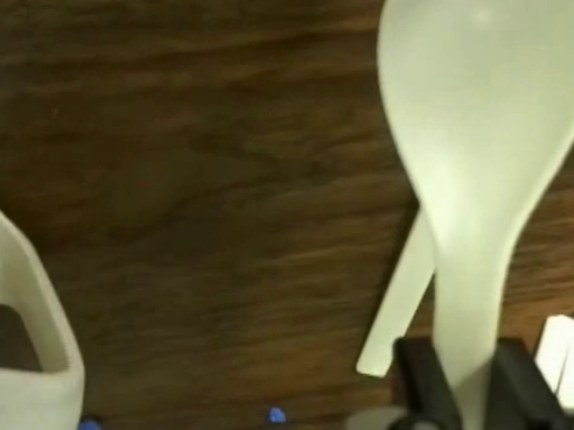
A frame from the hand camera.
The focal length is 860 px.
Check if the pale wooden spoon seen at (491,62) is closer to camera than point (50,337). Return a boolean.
True
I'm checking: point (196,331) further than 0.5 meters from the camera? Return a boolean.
False
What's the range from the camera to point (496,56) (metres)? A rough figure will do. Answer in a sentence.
It's about 0.15 meters away.
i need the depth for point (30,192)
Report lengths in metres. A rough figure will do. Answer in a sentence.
It's roughly 0.25 meters from the lens.
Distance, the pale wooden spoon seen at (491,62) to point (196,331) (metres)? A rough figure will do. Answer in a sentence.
That's roughly 0.15 meters.
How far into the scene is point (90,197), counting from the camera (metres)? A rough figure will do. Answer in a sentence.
I'd say 0.25 meters.
